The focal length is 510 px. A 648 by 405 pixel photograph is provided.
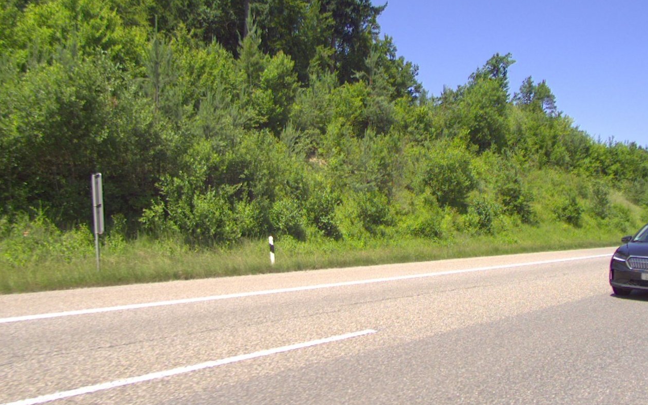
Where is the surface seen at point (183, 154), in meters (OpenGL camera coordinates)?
(-6.01, 1.98, -21.39)

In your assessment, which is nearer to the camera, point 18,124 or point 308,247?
point 18,124

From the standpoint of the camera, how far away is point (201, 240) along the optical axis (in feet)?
57.9

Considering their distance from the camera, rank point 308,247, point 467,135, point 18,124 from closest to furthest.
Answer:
point 18,124 < point 308,247 < point 467,135

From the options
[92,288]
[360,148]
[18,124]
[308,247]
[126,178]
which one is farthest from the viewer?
[360,148]

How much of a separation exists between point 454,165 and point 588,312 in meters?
23.6

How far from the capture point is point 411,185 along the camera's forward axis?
34284mm

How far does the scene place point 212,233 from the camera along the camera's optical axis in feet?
60.1

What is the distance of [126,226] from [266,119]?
41.9 ft

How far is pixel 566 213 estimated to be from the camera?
4424 centimetres

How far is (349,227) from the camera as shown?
23.1 metres

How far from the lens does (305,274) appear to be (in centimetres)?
1406

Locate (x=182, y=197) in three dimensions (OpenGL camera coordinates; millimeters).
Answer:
(-5105, 154, -18034)

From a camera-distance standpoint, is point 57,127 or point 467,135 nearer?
point 57,127

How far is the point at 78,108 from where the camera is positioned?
51.5 feet

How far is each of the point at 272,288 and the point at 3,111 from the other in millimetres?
10436

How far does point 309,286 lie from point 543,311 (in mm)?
4819

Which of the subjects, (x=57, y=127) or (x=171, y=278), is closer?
(x=171, y=278)

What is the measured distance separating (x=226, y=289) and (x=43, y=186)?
343 inches

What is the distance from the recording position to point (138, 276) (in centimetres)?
1192

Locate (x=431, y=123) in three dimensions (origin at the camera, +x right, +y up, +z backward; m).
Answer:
(9.30, 6.65, -45.73)

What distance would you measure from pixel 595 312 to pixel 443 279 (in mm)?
4846

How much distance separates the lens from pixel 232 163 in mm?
19814
